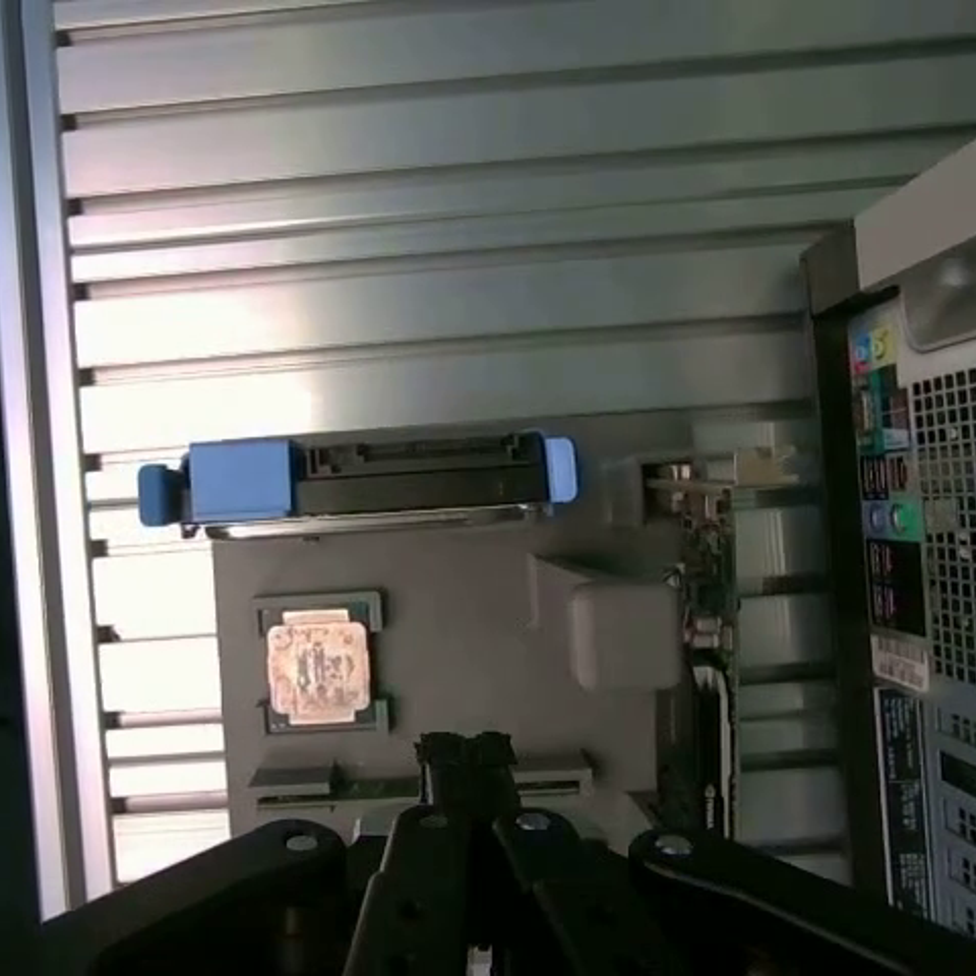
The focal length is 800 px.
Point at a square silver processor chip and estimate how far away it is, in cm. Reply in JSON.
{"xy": [316, 651], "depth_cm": 34.2}
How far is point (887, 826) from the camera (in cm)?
34.0
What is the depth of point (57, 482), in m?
0.368
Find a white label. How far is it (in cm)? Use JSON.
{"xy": [899, 659], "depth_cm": 32.0}
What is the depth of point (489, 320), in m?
0.363
